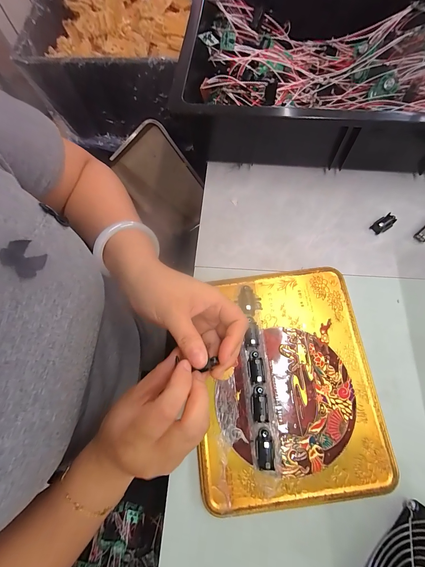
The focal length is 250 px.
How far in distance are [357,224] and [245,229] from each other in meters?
0.155

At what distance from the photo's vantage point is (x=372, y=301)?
0.301m

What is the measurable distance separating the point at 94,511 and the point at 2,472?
0.310ft

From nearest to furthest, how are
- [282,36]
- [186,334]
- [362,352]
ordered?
1. [186,334]
2. [362,352]
3. [282,36]

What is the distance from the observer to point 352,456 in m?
0.238

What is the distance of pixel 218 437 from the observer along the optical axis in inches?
10.03

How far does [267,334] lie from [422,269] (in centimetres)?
22.2

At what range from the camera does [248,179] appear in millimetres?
379

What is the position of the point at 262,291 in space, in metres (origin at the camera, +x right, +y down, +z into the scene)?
(0.064, 0.010, 0.302)

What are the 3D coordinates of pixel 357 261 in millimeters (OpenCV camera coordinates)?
(194, -28, 318)

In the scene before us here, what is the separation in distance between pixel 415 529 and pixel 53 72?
1096 millimetres

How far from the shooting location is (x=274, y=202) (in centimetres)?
35.6

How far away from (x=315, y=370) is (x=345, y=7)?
1.973 feet

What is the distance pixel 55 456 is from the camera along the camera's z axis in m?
0.187

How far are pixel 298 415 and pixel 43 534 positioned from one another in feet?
0.790

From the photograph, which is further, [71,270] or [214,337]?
[214,337]

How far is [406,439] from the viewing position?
0.251 meters

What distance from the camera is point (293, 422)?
25.2cm

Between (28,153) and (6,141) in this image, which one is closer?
(6,141)

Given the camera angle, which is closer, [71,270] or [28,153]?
[71,270]

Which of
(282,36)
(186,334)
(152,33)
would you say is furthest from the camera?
(152,33)

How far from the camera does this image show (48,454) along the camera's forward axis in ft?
0.591

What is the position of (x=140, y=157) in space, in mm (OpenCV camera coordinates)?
(-230, -413, 863)
